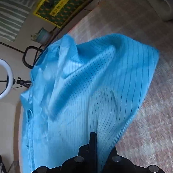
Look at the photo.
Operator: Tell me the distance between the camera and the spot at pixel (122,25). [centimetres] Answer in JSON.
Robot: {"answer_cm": 20.2}
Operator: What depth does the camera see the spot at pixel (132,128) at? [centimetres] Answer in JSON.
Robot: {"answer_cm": 11.8}
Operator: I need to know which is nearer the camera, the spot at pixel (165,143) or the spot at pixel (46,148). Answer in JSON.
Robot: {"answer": "spot at pixel (165,143)"}
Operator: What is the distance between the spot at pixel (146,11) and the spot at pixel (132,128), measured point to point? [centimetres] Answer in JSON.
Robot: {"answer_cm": 20.5}
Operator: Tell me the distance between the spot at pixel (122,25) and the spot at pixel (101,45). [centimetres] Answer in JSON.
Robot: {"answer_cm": 8.2}
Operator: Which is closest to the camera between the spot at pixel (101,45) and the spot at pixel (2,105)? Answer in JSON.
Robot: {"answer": "spot at pixel (101,45)"}
